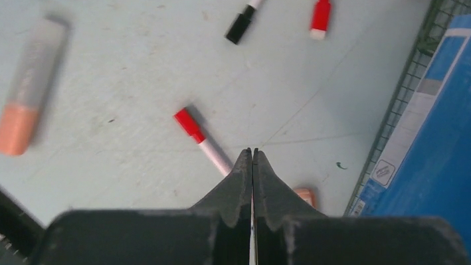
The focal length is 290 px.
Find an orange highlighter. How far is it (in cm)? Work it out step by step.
Pixel: (28, 88)
Edge pixels: (7, 154), (53, 18)
Apparent size = sqrt((53 - 7)^2 + (154 - 18)^2) = 144 px
Real size ≈ 12.1 cm
Depth = focal length * real size / apparent size = 290 * 12.1 / 144 = 24.4 cm
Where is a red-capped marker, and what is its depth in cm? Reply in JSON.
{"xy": [183, 117], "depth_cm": 24.8}
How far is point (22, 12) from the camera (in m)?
0.237
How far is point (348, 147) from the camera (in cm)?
27.7
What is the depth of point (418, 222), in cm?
3.3
